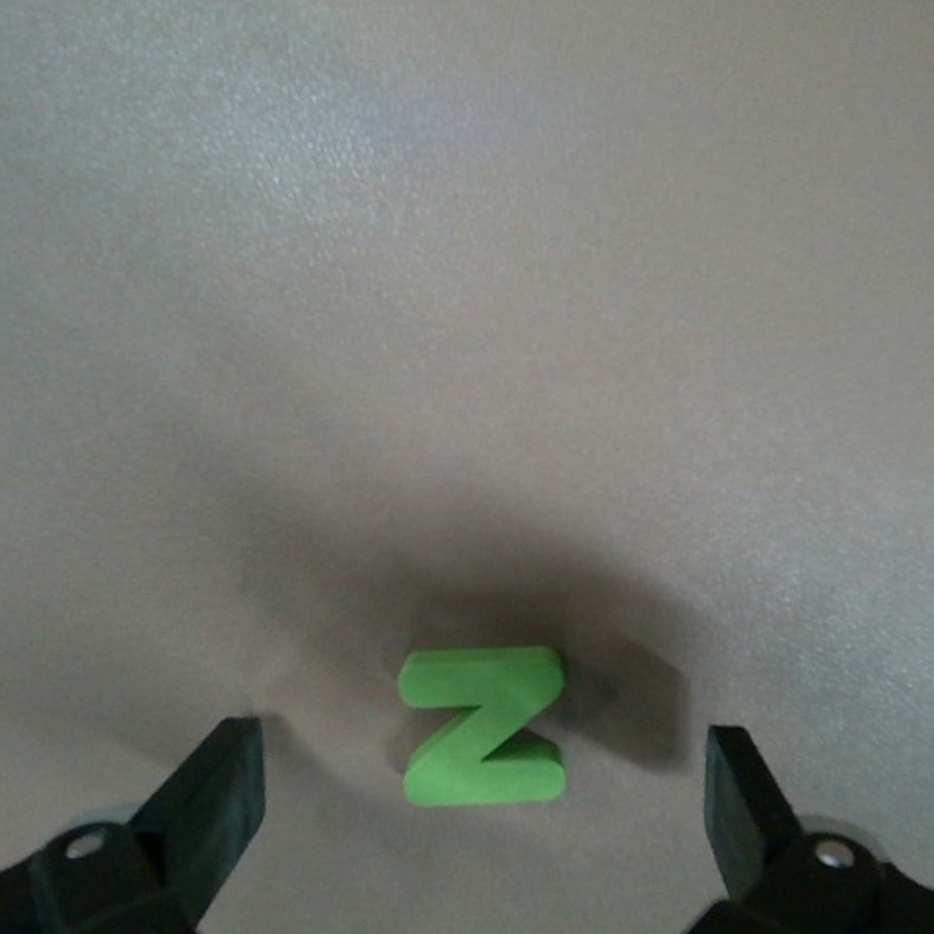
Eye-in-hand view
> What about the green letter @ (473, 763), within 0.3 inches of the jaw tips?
no
